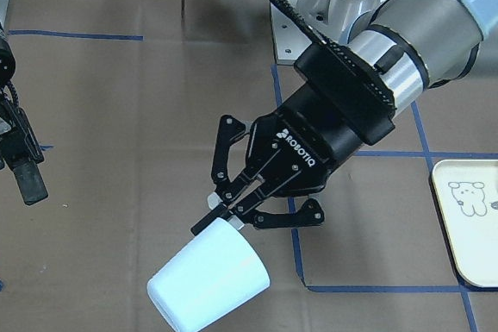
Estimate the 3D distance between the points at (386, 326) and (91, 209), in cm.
45.9
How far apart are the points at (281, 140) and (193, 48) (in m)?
0.615
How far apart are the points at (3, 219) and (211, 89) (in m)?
0.413
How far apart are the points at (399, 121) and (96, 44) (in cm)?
54.9
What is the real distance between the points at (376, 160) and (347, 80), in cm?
58.1
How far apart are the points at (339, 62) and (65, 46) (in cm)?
73.1
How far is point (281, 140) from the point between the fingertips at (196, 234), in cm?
10.9
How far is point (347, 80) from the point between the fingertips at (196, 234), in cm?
18.1
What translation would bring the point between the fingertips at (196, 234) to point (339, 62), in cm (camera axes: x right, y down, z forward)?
10.3, -13.2, -8.3
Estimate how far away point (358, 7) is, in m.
1.053
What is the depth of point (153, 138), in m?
0.981
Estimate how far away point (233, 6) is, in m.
1.128
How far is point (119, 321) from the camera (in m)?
0.829
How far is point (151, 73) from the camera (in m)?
1.051
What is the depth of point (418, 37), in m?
0.493
